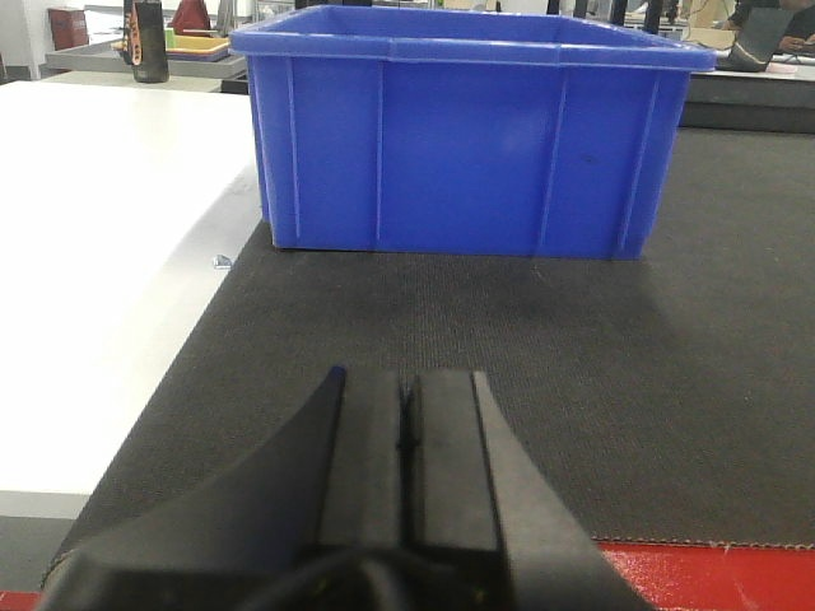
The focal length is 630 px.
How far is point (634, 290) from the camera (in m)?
0.478
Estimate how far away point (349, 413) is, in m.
0.099
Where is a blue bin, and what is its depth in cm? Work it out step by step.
Position in the image: (417, 130)
Edges: (254, 124), (673, 138)
Span in pixels = √((673 − 254)² + (138 − 124)²) = 419 px
True span ≈ 31.8 cm
Distance = focal length × true span ÷ span in pixels = 630 × 31.8 ÷ 419 = 47.8 cm
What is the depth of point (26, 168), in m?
0.766
